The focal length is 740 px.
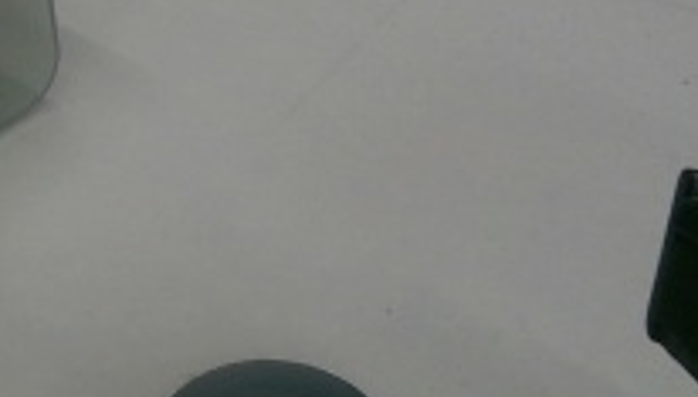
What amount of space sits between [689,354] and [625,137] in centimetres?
14.3

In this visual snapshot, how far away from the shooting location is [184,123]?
0.200 m

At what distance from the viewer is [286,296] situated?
163mm

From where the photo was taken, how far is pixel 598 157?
214 mm

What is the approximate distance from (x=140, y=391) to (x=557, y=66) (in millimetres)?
168

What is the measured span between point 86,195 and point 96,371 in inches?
1.99

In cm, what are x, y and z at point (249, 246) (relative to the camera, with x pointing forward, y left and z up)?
(17.2, 2.4, -1.1)

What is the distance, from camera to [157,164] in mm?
187

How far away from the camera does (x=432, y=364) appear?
15.7 centimetres

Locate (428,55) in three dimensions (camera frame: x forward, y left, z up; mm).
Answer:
(240, -24, 45)

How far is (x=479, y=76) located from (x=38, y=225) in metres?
0.139

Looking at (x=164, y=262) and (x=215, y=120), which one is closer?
(x=164, y=262)

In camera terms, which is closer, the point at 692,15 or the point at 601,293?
the point at 601,293

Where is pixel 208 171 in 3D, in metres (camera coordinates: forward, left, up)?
(0.188, 0.037, 0.007)

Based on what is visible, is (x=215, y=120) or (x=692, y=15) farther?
(x=692, y=15)

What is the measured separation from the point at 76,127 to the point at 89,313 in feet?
0.210

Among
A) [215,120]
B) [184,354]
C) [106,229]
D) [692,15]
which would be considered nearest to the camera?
[184,354]

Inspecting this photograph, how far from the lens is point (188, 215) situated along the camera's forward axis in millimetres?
176

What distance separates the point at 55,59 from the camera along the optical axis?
0.198 m

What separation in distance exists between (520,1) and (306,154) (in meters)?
0.120

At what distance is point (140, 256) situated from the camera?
16.5cm

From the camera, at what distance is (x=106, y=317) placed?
15.2cm

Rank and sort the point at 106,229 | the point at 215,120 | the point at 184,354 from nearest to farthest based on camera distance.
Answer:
the point at 184,354
the point at 106,229
the point at 215,120
